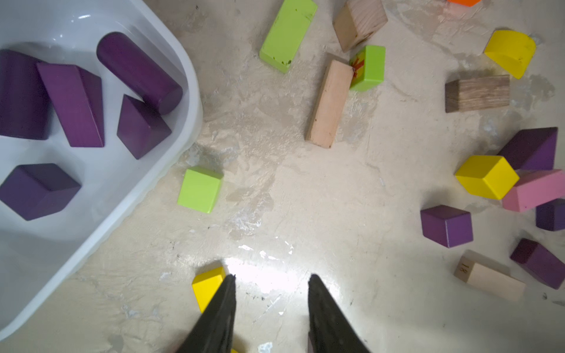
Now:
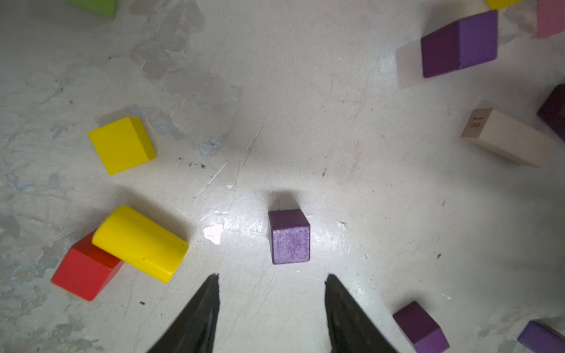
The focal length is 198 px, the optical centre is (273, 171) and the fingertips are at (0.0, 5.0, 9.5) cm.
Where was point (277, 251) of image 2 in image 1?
out of view
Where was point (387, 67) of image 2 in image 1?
[397, 229]
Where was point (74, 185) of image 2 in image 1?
[168, 313]
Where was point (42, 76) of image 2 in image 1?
[162, 240]
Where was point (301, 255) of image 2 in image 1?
out of view
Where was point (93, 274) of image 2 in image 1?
out of view
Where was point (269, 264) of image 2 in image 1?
out of view
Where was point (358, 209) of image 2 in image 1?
[377, 329]
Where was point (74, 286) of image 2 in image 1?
out of view
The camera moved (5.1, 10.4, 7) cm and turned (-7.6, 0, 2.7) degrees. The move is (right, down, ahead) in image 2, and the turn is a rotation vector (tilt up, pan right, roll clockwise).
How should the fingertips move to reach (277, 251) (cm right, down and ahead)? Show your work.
Same point in image 1: out of view, so can't triangulate
Depth by eye ≈ 14.8 cm
Right of the camera ≈ 0.3 cm
Down from the camera ≈ 5.6 cm
Offset = (right, down, depth) - fingertips = (0.3, 5.6, 14.8) - (0.0, 5.0, 9.5) = (0.3, 0.6, 5.3) cm
Between the fingers? no
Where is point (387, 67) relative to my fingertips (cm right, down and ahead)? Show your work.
Same point in image 1: (397, 229)
Lens distortion: small, but non-square pixels can throw off triangulation
Depth by eye ≈ 15.9 cm
Right of the camera ≈ 9.3 cm
Down from the camera ≈ -7.9 cm
Offset = (right, down, depth) - fingertips = (9.3, -7.9, 15.9) - (0.0, 5.0, 9.5) = (9.3, -12.9, 6.4) cm
Between the fingers? no
